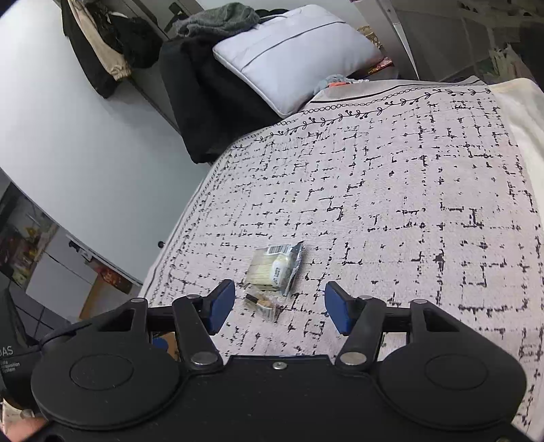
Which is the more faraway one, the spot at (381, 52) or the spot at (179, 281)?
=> spot at (381, 52)
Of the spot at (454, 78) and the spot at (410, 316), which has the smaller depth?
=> spot at (410, 316)
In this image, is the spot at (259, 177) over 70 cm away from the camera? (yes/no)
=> no
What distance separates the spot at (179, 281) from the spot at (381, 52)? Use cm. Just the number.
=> 79.5
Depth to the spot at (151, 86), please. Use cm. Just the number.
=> 121.4
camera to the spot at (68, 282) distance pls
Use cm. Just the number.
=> 176.4
